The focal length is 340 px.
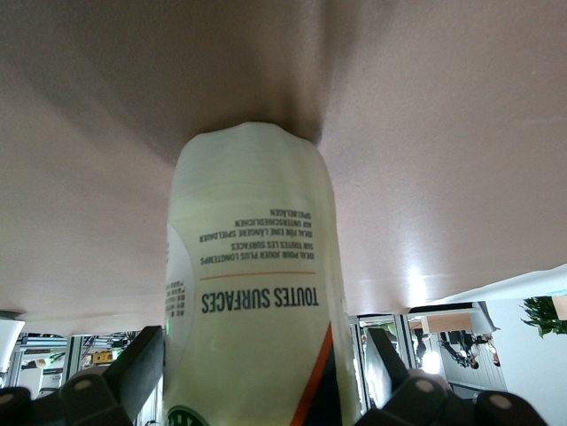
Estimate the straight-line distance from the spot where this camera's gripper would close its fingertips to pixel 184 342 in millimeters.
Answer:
59

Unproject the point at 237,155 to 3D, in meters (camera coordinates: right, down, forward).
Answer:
(-0.018, -0.023, 0.129)

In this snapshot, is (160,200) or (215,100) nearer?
(215,100)

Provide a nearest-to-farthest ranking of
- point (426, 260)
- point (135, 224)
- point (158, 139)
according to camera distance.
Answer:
point (158, 139), point (135, 224), point (426, 260)

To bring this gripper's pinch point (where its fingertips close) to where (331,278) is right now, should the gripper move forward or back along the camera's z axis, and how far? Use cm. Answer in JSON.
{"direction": "back", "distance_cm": 3.7}

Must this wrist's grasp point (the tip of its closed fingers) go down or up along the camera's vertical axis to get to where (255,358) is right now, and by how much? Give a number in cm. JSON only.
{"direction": "up", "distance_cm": 1.8}

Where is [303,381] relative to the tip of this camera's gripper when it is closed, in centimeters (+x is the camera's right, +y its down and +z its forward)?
(1.6, -1.1, -5.7)

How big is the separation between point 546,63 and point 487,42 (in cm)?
3.0

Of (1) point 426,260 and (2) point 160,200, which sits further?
(1) point 426,260

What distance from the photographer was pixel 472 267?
0.522m

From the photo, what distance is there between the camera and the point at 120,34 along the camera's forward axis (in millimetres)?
101

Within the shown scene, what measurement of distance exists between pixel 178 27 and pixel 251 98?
0.122 feet

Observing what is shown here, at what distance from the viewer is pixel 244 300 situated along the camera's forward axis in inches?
4.39

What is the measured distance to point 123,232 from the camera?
10.12 inches

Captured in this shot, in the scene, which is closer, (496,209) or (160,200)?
(160,200)

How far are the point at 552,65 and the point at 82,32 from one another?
0.159 m

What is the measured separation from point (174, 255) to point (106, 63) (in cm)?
6.8

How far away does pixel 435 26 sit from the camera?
0.106 m

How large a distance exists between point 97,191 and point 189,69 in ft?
0.371

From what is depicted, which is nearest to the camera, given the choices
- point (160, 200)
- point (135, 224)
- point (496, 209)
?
point (160, 200)

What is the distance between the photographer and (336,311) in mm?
123

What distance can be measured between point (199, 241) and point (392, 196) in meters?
0.151

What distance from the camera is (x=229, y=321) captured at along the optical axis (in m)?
0.110

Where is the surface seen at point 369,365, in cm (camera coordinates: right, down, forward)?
(3.5, 6.2, 14.3)

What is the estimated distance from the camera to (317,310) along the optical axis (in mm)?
117

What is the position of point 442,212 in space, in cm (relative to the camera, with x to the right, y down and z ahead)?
(12.2, -0.3, 26.8)

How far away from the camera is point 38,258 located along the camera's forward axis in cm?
30.8
